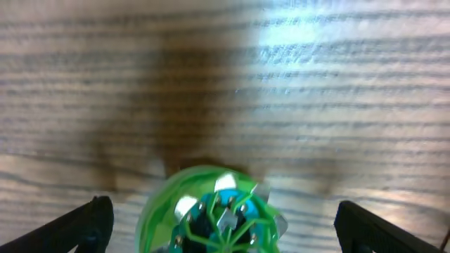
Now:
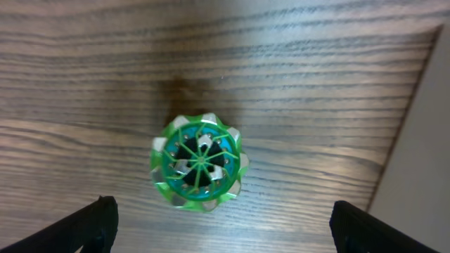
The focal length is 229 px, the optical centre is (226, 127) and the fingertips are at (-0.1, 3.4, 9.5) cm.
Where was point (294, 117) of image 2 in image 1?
[337, 149]
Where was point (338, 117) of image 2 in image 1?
[397, 149]
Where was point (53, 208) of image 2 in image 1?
out of view
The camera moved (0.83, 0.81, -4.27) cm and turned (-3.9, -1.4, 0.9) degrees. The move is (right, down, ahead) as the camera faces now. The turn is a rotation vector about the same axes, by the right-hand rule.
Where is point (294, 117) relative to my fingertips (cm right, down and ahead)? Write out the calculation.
Same point in image 1: (337, 149)
Lens distortion: small
Corrected for the turn = (337, 149) rotated by (3.9, 1.4, -0.9) degrees = (344, 132)
Parallax in x = 344 - 294 = 50 px
Pixels from centre = 344 - 226 = 118 px
Depth = (focal length * move right - pixels from centre * move ahead) / parallax = (229 * 0.83 - 118 * (-4.27)) / 50 = (190.07 - (-503.86)) / 50 = 693.93 / 50 = 13.9 cm
Right of the camera = (x - centre x) * depth / focal length = (294 - 226) * 13.9 / 229 = 4.1 cm
Down from the camera = (y - centre y) * depth / focal length = (117 - 127) * 13.9 / 229 = -0.6 cm
From the fingertips = (right, down, depth) - fingertips = (4.1, -0.6, 13.9) - (-0.1, 3.4, 9.5) = (4.2, -4.0, 4.4) cm
Would closing now pinch that exact spot? no
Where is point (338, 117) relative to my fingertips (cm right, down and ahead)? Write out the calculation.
Same point in image 1: (397, 149)
Lens distortion: small
Corrected for the turn = (397, 149) rotated by (3.9, 1.4, -0.9) degrees = (405, 131)
Parallax in x = 405 - 338 = 67 px
Pixels from centre = 405 - 226 = 179 px
Depth = (focal length * move right - pixels from centre * move ahead) / parallax = (229 * 0.83 - 179 * (-4.27)) / 67 = (190.07 - (-764.33)) / 67 = 954.4 / 67 = 14.2 cm
Right of the camera = (x - centre x) * depth / focal length = (338 - 226) * 14.2 / 229 = 6.9 cm
Down from the camera = (y - centre y) * depth / focal length = (117 - 127) * 14.2 / 229 = -0.6 cm
From the fingertips = (right, down, depth) - fingertips = (6.9, -0.6, 14.2) - (-0.1, 3.4, 9.5) = (7.0, -4.0, 4.7) cm
Would closing now pinch that exact spot? no
